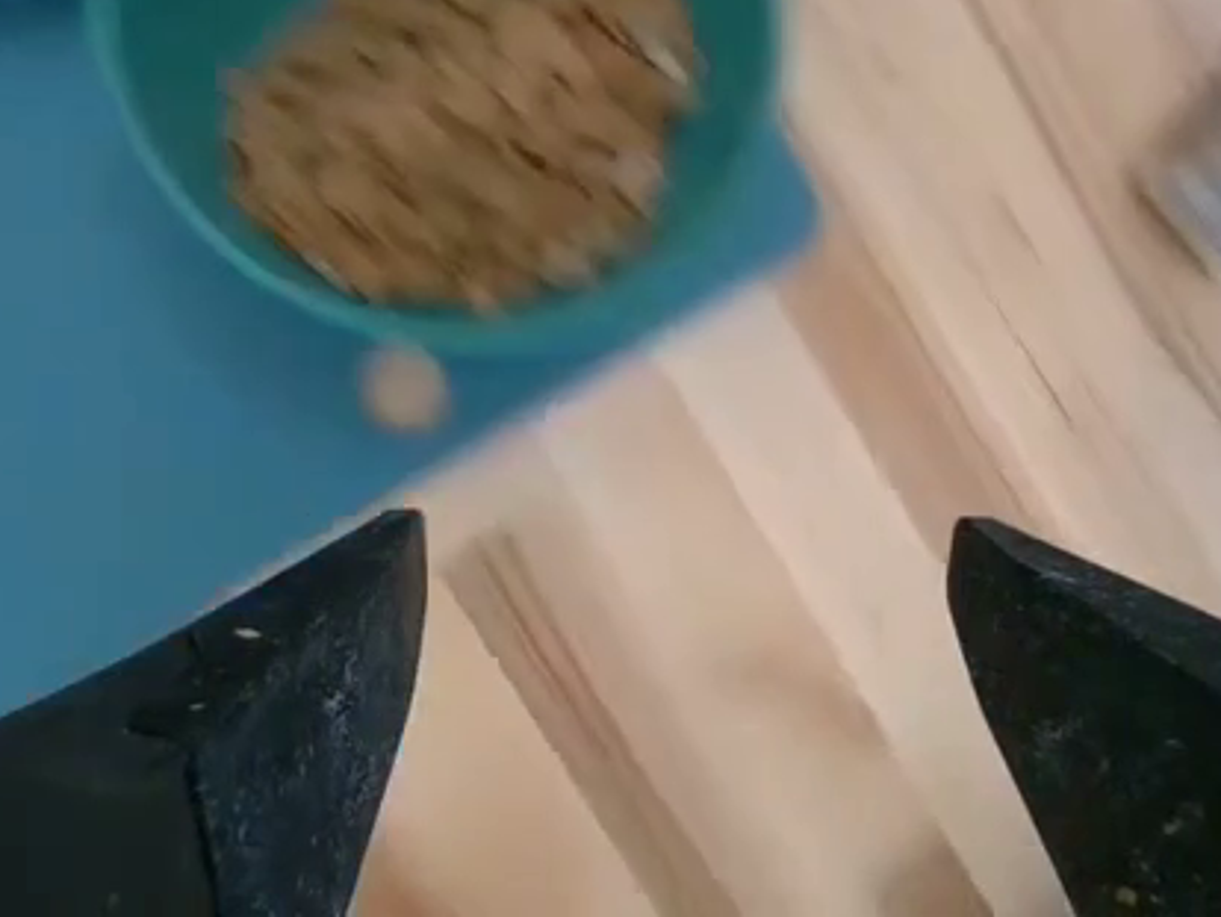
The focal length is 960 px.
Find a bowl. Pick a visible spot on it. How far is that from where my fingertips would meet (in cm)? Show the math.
Where the fingertips would meet: pixel (701, 560), depth: about 10.9 cm
Bowl: pixel (446, 107), depth: about 23.9 cm
Forward = object depth - fingertip depth = 23.9 - 10.9 = 13.0 cm
Right of the fingertips: about -5.1 cm
Down from the fingertips: about -9.1 cm
Distance = sqrt(forward^2 + right^2 + down^2) = sqrt(13.0^2 + (-5.1)^2 + (-9.1)^2) = 16.7 cm
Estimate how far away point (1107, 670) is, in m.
0.078
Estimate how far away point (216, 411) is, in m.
0.262
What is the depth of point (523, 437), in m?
0.280
